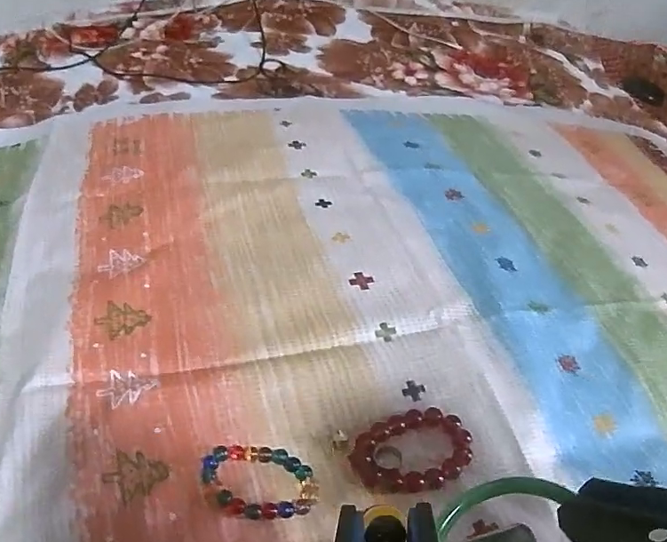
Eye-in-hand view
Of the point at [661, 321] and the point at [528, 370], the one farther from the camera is the point at [661, 321].
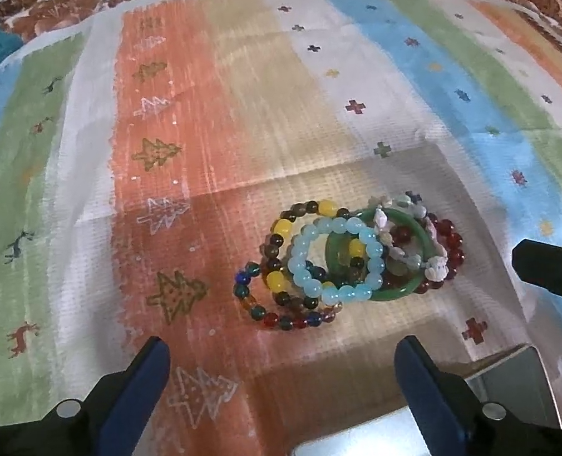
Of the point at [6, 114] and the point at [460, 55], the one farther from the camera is the point at [460, 55].
